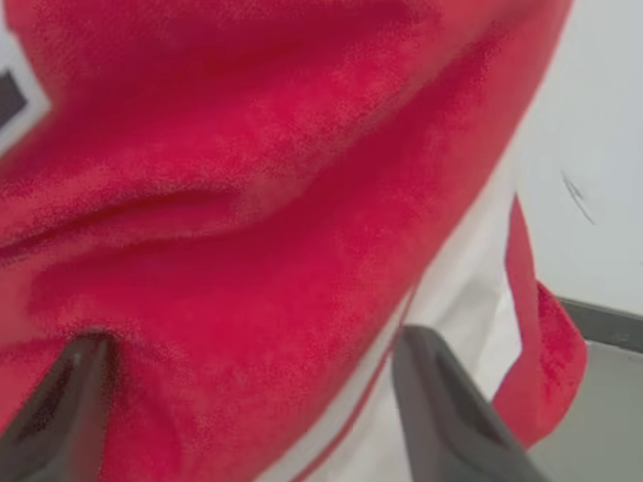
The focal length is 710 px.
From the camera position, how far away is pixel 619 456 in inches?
29.00

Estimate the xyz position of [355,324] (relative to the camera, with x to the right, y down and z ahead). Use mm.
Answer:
(5, 12, 105)

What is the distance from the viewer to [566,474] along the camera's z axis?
724 millimetres

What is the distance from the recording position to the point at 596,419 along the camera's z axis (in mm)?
781

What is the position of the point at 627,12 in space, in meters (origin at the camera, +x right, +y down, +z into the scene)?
(0.247, -0.182, 0.666)

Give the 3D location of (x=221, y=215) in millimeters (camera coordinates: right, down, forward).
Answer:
(-13, -4, 99)

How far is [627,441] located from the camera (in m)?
0.752

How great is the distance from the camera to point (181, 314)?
10.2cm

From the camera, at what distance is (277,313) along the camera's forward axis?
0.337 feet

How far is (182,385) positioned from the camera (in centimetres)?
10.2

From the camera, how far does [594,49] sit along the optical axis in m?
0.694

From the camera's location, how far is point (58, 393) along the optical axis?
9.2 cm
